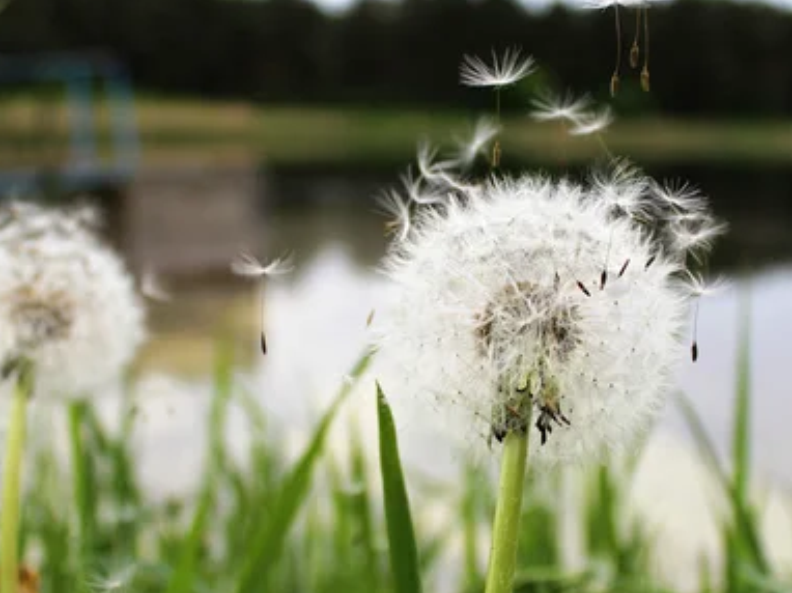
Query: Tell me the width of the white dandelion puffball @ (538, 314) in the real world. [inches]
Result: The white dandelion puffball @ (538, 314): about 1.7 in.
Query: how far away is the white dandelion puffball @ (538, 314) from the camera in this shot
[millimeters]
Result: Roughly 245 mm from the viewpoint.
